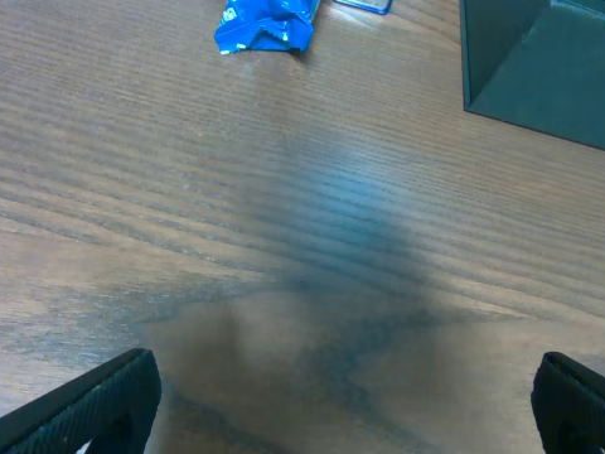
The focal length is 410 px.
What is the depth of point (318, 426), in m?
0.162
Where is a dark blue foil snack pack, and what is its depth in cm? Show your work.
Pixel: (262, 24)
Edges: (218, 27), (311, 27)
Apparent size = 311 - 218 = 93 px
Physical size ≈ 5.2 cm
Depth = focal length × physical size / apparent size = 410 × 5.2 / 93 = 22.9 cm
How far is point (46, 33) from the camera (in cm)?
20.7
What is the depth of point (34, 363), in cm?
14.8
